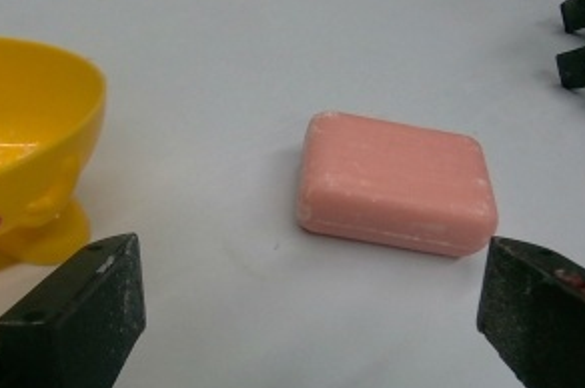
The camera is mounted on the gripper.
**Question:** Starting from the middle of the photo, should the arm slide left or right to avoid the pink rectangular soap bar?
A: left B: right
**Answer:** A

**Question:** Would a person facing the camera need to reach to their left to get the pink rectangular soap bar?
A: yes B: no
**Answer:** A

